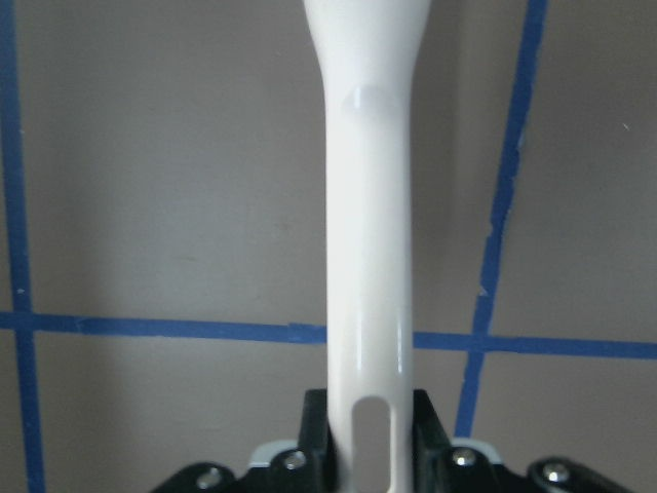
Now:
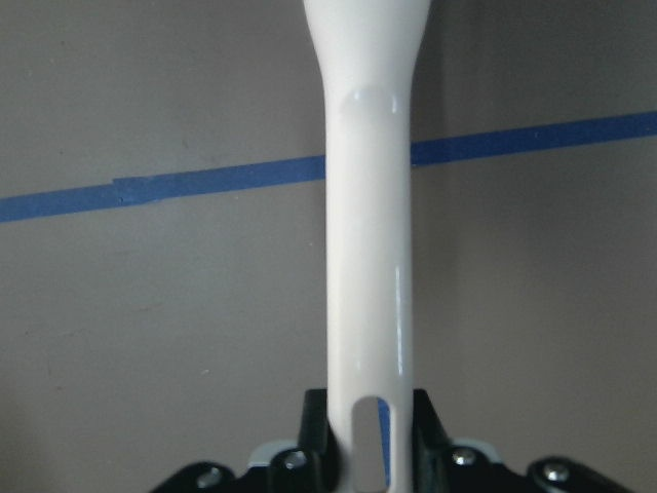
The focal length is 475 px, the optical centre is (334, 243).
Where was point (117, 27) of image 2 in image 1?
hidden
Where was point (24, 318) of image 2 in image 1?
[186, 413]
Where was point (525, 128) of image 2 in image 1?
[600, 342]
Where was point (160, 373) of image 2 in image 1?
hidden
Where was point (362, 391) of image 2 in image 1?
moved
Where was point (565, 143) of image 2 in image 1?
[626, 357]
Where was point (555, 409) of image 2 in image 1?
out of view
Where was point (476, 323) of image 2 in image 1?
hidden
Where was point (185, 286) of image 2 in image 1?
hidden
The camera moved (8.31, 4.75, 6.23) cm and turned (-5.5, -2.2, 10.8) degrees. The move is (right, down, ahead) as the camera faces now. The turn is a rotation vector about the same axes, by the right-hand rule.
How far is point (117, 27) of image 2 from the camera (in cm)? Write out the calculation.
Same point in image 1: hidden, so can't triangulate
Depth by eye ≈ 17.4 cm
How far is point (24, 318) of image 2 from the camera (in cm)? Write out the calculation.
Same point in image 1: (186, 413)
Lens distortion: small
Without the rotation = (186, 413) rotated by (5.5, 2.2, -10.8) degrees = (239, 384)
Shift in x = 239 − 24 = 215 px
Pixels from centre = 239 − 334 = -95 px
Depth = (focal length × move right − pixels from centre × move ahead) / shift = (475 × 8.31 − (-95) × 6.23) / 215 = (3947.25 − (-591.85)) / 215 = 4539.1 / 215 = 21.1 cm
